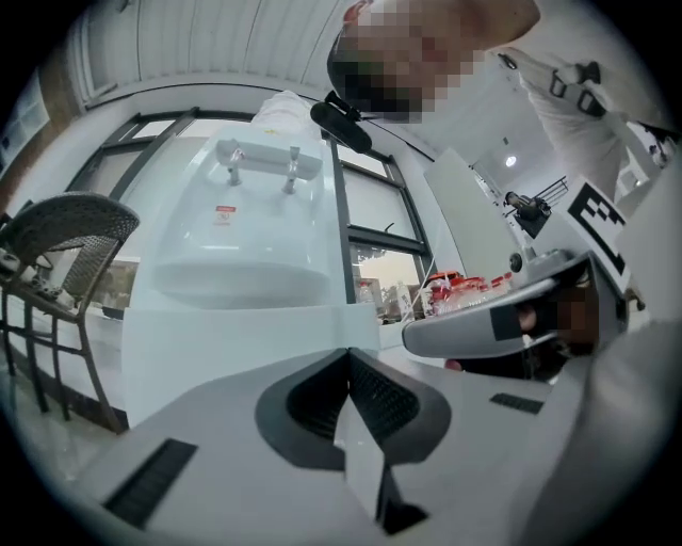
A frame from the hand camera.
Can you tell how much farther the camera is from the surface at (392, 191) than from the surface at (401, 278) in m? Just the number.

0.3

Find the distance between the surface at (394, 125) and the camera. [m] Just the number.

1.7

Depth estimate for the surface at (448, 146), please. [m] Just the number.

2.0

What is the depth value of the surface at (457, 142) in m? Just the number.

1.9

how far away is the surface at (401, 278) from the surface at (242, 206)
[m] Just the number.

1.3

What's the distance between the surface at (392, 191) and the surface at (448, 146) in m? Just the number.

1.7

